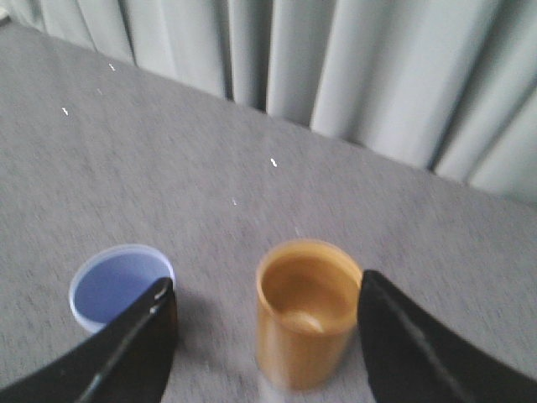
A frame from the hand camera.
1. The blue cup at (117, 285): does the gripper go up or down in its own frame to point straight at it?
down
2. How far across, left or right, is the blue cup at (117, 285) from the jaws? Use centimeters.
13.5 to the left
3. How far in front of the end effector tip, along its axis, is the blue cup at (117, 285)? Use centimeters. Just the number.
21.5
